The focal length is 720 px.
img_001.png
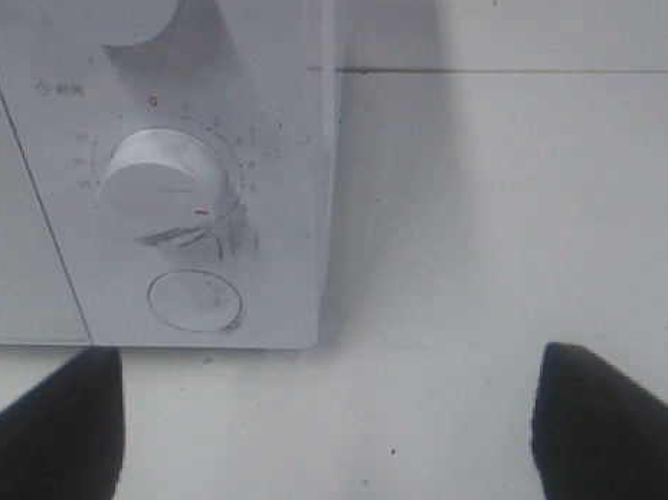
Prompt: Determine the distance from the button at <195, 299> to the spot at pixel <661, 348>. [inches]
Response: 8.0 inches

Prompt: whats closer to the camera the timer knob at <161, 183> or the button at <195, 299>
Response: the timer knob

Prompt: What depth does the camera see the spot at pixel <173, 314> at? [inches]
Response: 11.2 inches

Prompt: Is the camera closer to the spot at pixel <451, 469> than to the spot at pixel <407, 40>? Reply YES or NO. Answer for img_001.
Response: YES

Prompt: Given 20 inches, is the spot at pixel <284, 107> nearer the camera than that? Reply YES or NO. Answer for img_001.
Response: YES

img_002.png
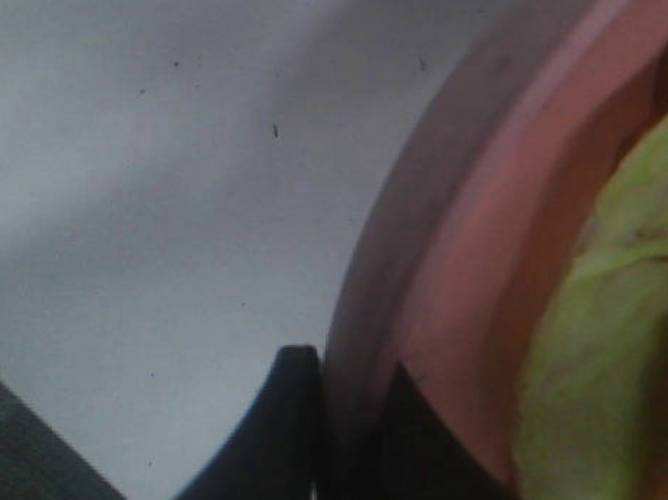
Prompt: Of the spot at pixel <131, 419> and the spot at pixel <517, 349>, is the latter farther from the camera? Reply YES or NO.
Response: NO

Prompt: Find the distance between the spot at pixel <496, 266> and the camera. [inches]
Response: 4.7 inches

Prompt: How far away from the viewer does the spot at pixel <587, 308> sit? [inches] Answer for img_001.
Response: 13.3 inches

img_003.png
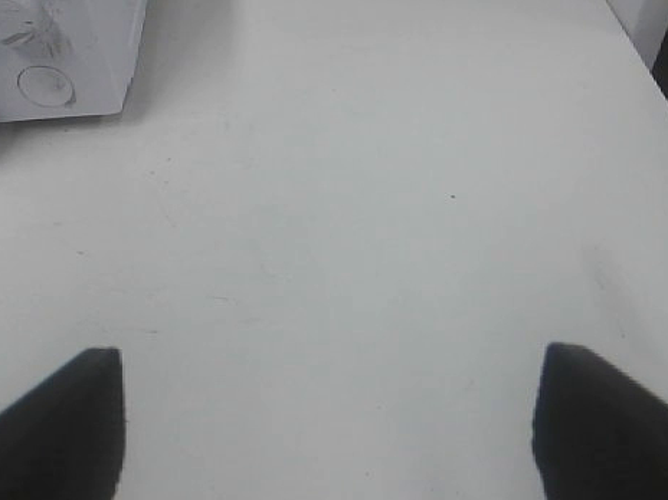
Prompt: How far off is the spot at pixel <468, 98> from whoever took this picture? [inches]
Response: 21.4 inches

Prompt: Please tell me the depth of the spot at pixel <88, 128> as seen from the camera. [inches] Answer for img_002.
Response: 7.8 inches

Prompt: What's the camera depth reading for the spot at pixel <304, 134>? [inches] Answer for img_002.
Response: 8.8 inches

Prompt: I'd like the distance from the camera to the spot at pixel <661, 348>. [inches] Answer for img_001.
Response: 12.7 inches

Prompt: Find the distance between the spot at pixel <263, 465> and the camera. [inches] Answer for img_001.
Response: 11.1 inches

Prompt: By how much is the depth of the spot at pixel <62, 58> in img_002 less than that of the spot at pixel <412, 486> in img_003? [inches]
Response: 6.9 inches

